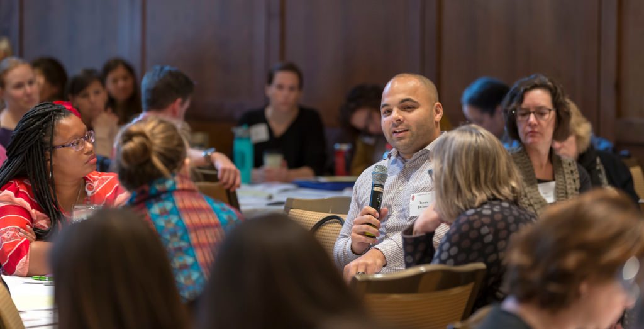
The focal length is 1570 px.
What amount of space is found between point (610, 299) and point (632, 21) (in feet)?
26.6

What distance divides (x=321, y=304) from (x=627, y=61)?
9245mm

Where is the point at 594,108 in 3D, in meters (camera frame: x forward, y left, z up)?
(11.57, -2.01, 0.41)

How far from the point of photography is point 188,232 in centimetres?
426

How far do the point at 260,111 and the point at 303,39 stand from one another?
154 centimetres

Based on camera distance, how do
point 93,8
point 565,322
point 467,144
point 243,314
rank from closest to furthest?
point 243,314 → point 565,322 → point 467,144 → point 93,8

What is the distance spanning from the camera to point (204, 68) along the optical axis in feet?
50.4

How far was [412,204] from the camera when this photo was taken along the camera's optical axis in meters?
5.88

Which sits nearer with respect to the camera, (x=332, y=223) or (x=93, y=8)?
(x=332, y=223)

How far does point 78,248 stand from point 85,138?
348 centimetres

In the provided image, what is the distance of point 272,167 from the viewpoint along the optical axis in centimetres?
1118

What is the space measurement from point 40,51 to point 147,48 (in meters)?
2.00

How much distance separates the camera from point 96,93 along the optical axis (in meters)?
12.5

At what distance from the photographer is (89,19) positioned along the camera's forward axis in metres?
16.7

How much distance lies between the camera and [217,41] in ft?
49.6

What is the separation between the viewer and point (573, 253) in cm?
306

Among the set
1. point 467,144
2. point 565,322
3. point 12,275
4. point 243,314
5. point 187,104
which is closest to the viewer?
point 243,314

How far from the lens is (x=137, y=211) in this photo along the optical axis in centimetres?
433

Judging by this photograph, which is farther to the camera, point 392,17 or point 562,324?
point 392,17

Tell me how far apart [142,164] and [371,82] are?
30.4 ft

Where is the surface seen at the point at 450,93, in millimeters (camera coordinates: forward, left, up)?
(12687, -1041, 575)

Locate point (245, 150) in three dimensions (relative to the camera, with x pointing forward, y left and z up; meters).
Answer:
(11.37, 0.55, 0.10)

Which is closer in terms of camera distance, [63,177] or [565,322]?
[565,322]
